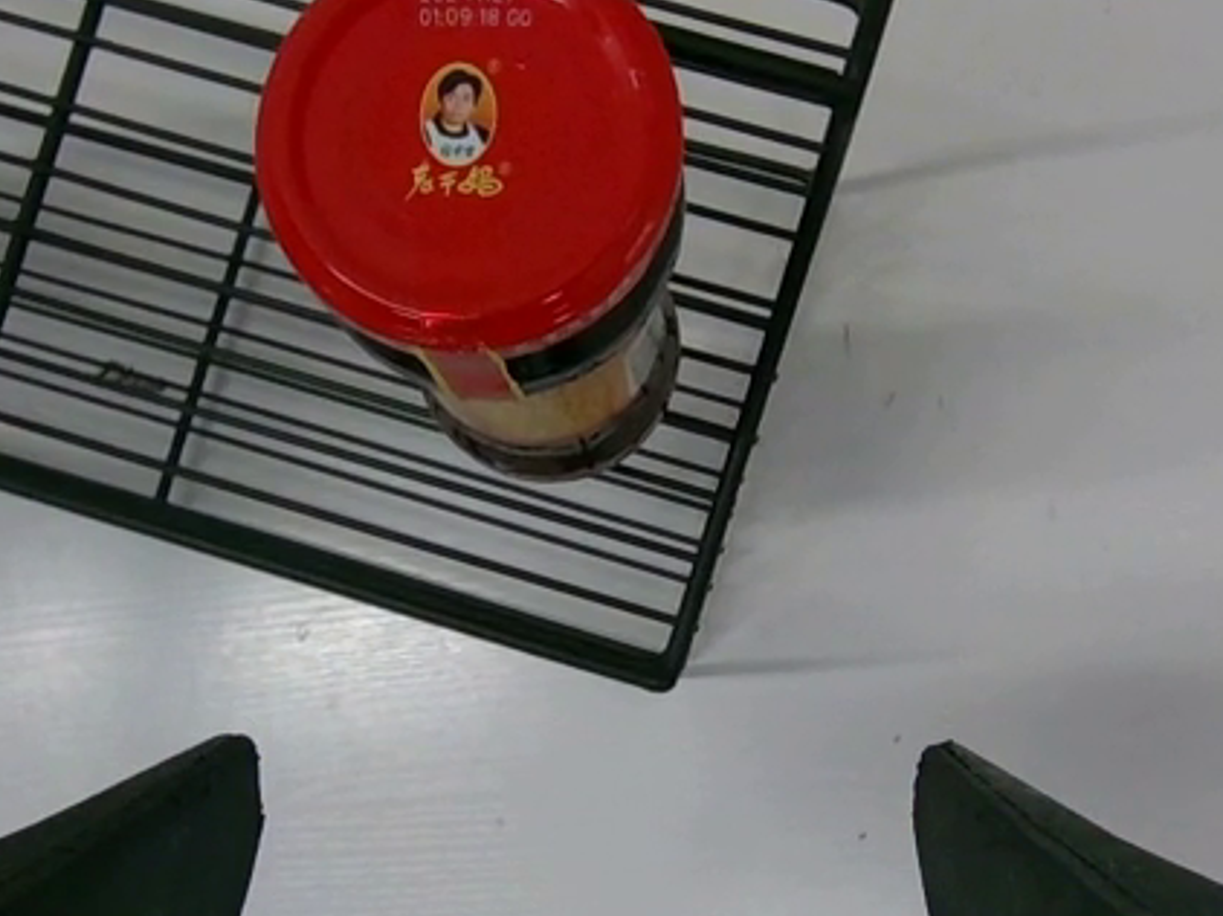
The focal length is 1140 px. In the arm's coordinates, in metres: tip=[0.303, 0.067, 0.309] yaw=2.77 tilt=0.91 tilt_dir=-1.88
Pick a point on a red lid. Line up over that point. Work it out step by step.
Red lid: at (468, 114)
Spot straight below the gripper: (675, 702)
Offset right in the image ≈ -0.019 m
Offset up in the image ≈ 0.097 m
Image right, in the arm's axes = (cos(yaw), sin(yaw)) = (cos(2.77), sin(2.77)) = (-0.932, 0.363)
Image up, in the arm's axes = (-sin(yaw), cos(yaw)) = (-0.363, -0.932)
Move = offset right × image right + offset up × image up = -0.019 × (-0.932, 0.363) + 0.097 × (-0.363, -0.932) = (-0.018, -0.097) m
New position = tip + move = (0.303, 0.067) + (-0.018, -0.097) = (0.285, -0.030) m
Length of the move = √((-0.018)² + (-0.097)²) = 0.099 m
Lined up already (within 0.02 m)? 0.099 ≥ 0.02, so no
